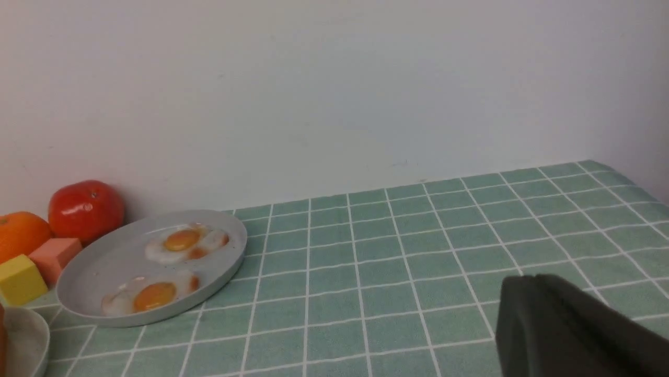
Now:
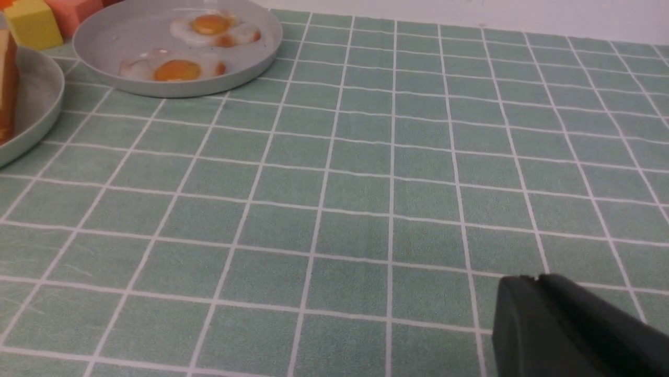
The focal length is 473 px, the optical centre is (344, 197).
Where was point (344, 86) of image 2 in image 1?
[310, 268]
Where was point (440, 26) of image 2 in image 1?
[386, 190]
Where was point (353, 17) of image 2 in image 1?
[309, 199]
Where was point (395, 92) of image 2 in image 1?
[357, 263]
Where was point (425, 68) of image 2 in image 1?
[380, 233]
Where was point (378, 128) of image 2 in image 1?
[347, 305]
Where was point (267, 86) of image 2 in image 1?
[239, 287]
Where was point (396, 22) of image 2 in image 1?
[348, 195]
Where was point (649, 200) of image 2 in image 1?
hidden
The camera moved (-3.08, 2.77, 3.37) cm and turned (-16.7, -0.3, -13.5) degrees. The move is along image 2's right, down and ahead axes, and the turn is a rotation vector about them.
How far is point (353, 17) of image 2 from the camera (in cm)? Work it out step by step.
Match in image 1: (309, 199)
Lens distortion: small
Without the rotation = (309, 199) rotated by (16.7, 0.3, 13.5) degrees = (327, 50)
Disparity in y = 50 - 17 = 33 px
Pixels from centre = 50 - 197 = -147 px
Depth = (focal length · move down - pixels from centre · move ahead) / disparity = (473 · 2.77 - (-147) · 3.37) / 33 = (1310.21 - (-495.39)) / 33 = 1805.6 / 33 = 54.7 cm
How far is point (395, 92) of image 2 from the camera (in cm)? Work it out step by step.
Match in image 1: (357, 263)
Lens distortion: small
Without the rotation = (357, 263) rotated by (16.7, 0.3, 13.5) degrees = (360, 127)
Disparity in x = 360 - 395 = -35 px
Pixels from centre = 360 - 344 = 16 px
Depth = (focal length · move right - pixels from centre · move ahead) / disparity = (473 · (-3.08) - 16 · 3.37) / (-35) = (-1456.84 - 53.92) / (-35) = -1510.76 / (-35) = 43.2 cm
